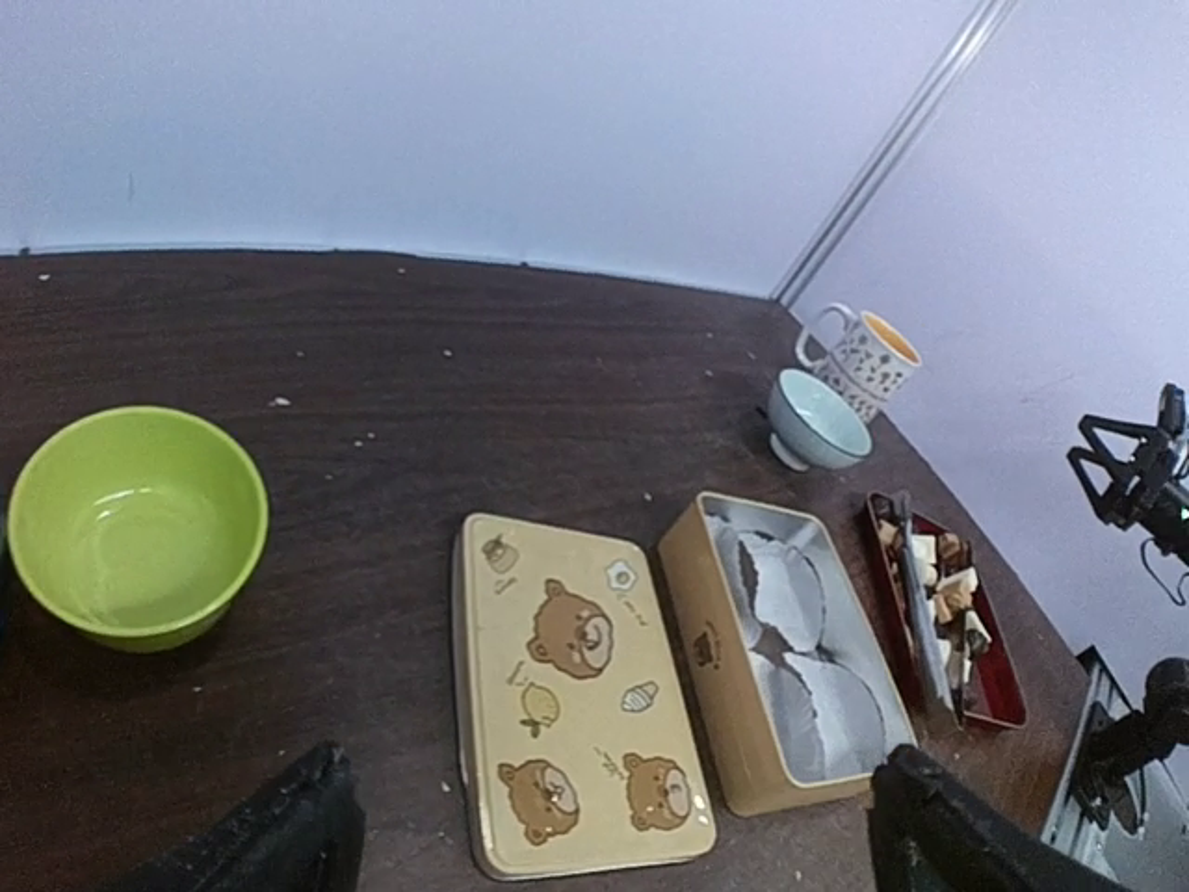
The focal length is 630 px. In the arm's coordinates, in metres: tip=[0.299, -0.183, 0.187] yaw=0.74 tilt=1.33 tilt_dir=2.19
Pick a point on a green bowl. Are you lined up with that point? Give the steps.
Green bowl: pixel (138, 510)
Going straight down, the gripper lands: below the image
Gap right in the image ~ -0.172 m
Gap up in the image ~ 0.125 m
Image right, in the arm's axes = (cos(yaw), sin(yaw)) = (cos(0.74), sin(0.74)) = (0.738, 0.674)
Image up, in the arm's axes = (-sin(yaw), cos(yaw)) = (-0.674, 0.738)
Move = gap right * image right + gap up * image up = -0.172 * (0.738, 0.674) + 0.125 * (-0.674, 0.738) = (-0.211, -0.024) m
Goal = tip + move = (0.299, -0.183) + (-0.211, -0.024) = (0.088, -0.207) m
Distance to move = sqrt((-0.211)**2 + (-0.024)**2) = 0.212 m
Lined up (within 0.02 m)? 0.212 >= 0.02, so no
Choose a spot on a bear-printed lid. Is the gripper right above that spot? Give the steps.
Bear-printed lid: pixel (580, 757)
Going straight down, the gripper lands: below the image
Gap right in the image ~ 0.060 m
Gap up in the image ~ 0.082 m
Image right, in the arm's axes = (cos(yaw), sin(yaw)) = (cos(0.74), sin(0.74)) = (0.738, 0.674)
Image up, in the arm's axes = (-sin(yaw), cos(yaw)) = (-0.674, 0.738)
Move = gap right * image right + gap up * image up = 0.060 * (0.738, 0.674) + 0.082 * (-0.674, 0.738) = (-0.011, 0.101) m
Goal = tip + move = (0.299, -0.183) + (-0.011, 0.101) = (0.288, -0.082) m
Distance to move = sqrt((-0.011)**2 + 0.101**2) = 0.102 m
Lined up (within 0.02 m)? 0.102 >= 0.02, so no
